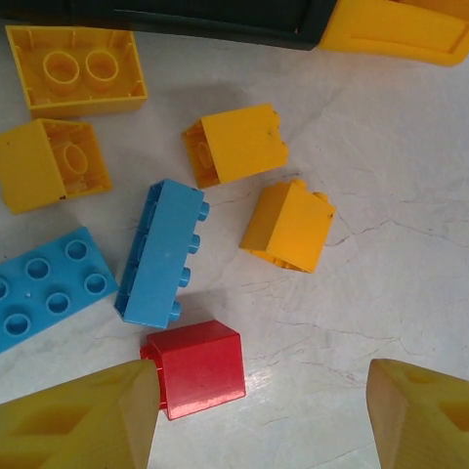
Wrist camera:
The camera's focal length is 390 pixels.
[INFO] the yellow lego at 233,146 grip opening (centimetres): 3.1
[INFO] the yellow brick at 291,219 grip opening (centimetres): 4.3
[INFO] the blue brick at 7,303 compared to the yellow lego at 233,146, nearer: blue brick
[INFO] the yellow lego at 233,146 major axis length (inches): 1.9
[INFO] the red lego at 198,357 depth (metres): 0.174
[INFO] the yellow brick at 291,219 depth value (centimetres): 19.6
